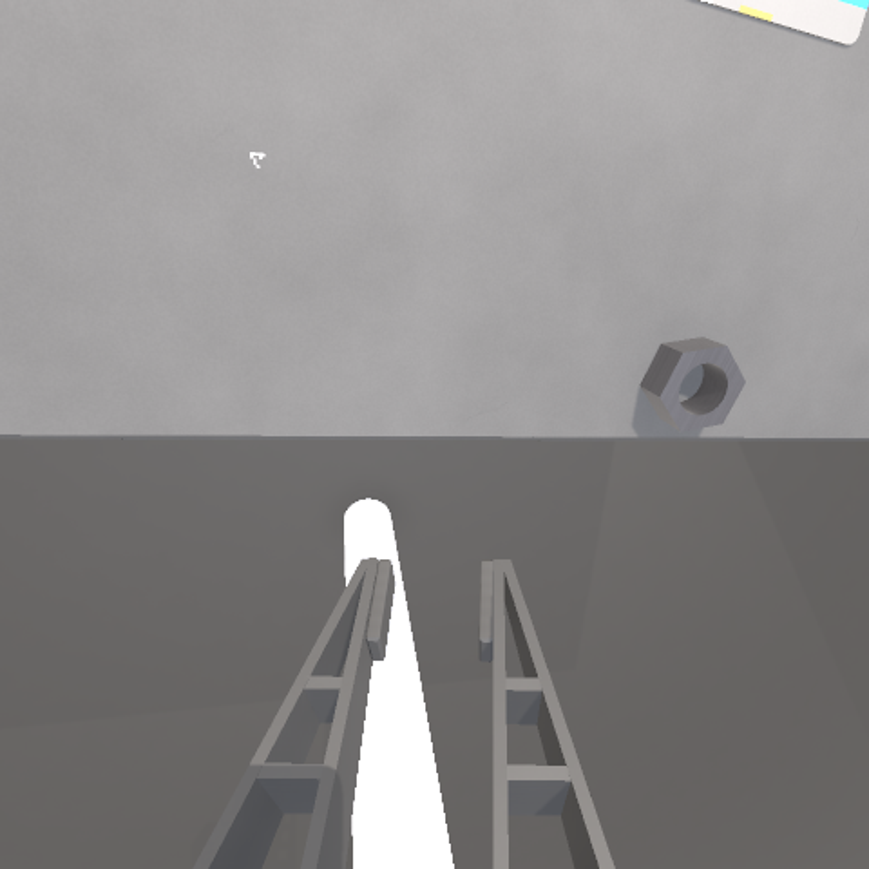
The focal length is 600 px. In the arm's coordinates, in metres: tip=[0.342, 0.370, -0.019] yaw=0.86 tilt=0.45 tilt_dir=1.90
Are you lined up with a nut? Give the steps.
Nut: pixel (706, 395)
Going straight down, the gripper lands at: (400, 439)
Error right in the picture ~ 0.099 m
Error up in the picture ~ 0.010 m
Picture right, in the arm's axes = (cos(yaw), sin(yaw)) = (cos(0.86), sin(0.86)) = (0.652, 0.758)
Picture up, in the arm's axes = (-sin(yaw), cos(yaw)) = (-0.758, 0.652)
Move = error right * picture right + error up * picture up = 0.099 * (0.652, 0.758) + 0.010 * (-0.758, 0.652) = (0.057, 0.082) m
New position = tip + move = (0.342, 0.370) + (0.057, 0.082) = (0.399, 0.452) m
Distance to move = sqrt(0.057**2 + 0.082**2) = 0.100 m
Lined up (within 0.02 m)? 0.100 >= 0.02, so no
